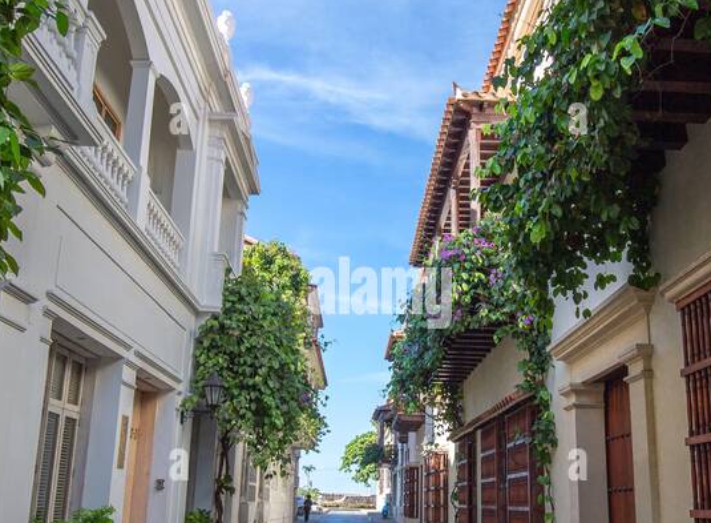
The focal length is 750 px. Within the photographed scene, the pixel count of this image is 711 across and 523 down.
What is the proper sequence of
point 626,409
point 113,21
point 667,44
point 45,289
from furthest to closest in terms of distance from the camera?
point 113,21
point 626,409
point 45,289
point 667,44

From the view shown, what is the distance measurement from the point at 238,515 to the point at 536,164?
41.7 feet

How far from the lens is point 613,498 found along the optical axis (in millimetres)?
7614

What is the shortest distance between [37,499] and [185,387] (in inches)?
181

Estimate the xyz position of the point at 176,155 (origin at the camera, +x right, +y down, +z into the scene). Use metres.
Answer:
(-2.75, -1.56, 12.05)

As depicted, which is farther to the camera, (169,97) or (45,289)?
(169,97)

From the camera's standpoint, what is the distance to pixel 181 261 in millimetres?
11156

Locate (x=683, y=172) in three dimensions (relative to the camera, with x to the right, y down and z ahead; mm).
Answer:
(2602, -668, 5968)

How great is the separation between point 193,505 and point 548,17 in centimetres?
1114

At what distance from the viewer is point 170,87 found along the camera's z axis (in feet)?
34.7

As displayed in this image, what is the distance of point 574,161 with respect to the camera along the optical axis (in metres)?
5.11

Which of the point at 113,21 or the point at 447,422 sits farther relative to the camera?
the point at 447,422

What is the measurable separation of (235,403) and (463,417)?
6.31 meters

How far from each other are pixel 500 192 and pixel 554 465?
435 centimetres

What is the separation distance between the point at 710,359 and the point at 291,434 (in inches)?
381

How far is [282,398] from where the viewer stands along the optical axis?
499 inches

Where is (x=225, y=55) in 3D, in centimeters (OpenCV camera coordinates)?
(-201, -313, 1237)

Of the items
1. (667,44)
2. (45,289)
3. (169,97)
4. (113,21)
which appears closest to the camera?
(667,44)

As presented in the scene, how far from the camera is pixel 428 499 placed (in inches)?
888

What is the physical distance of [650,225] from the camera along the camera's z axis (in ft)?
21.3

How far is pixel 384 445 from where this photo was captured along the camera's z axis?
143 feet

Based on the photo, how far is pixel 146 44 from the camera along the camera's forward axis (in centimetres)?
911

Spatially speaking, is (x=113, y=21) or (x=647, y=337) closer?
(x=647, y=337)
